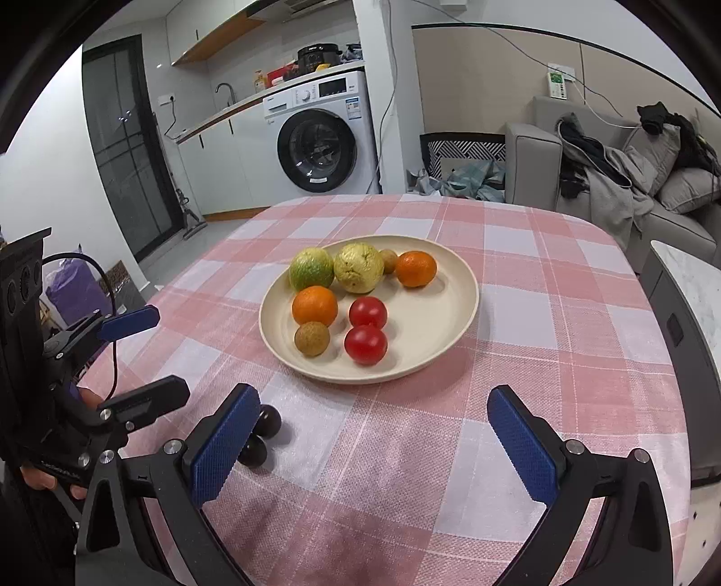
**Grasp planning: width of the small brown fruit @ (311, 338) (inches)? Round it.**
Roughly 1 inch

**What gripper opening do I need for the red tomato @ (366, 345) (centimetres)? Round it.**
Roughly 3 centimetres

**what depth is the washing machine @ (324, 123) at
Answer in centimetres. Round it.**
Roughly 112 centimetres

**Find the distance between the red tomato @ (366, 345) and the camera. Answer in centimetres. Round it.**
Roughly 19 centimetres

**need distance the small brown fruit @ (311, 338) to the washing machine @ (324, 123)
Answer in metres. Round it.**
Roughly 1.34 metres

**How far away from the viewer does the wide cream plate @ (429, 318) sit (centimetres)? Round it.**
Roughly 24 centimetres

